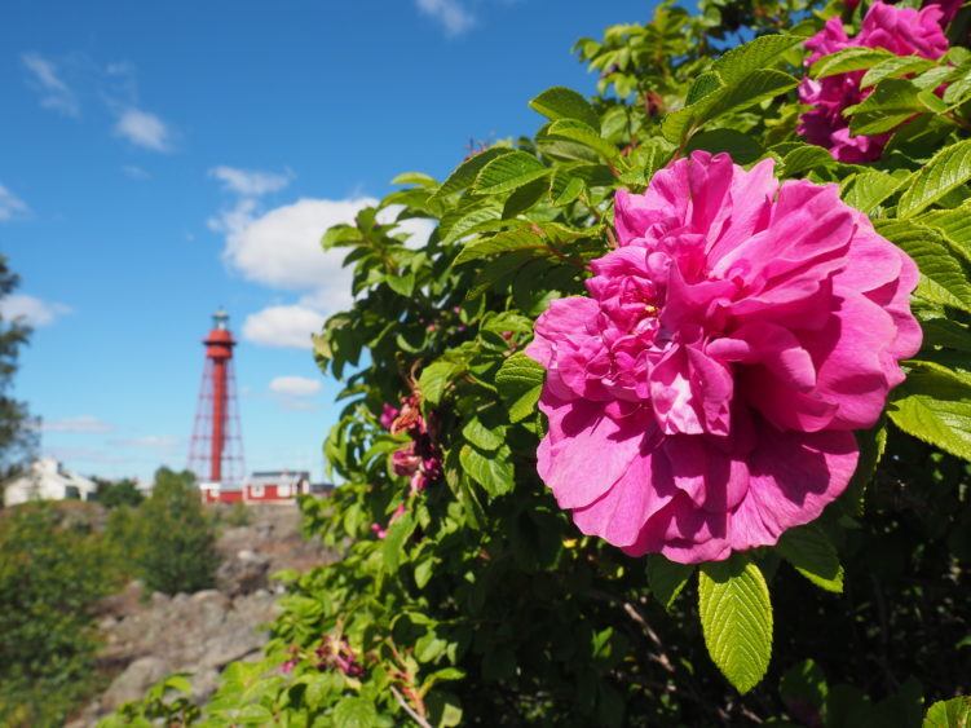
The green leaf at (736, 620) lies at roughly 9.4 inches from the camera.
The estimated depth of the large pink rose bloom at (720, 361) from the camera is 9.3 inches.
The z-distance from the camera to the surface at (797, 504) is 9.3 inches.
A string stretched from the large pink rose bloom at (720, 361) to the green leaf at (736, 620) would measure 2.4 inches.
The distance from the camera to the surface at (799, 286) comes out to 9.2 inches.
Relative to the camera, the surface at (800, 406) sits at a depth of 9.3 inches.
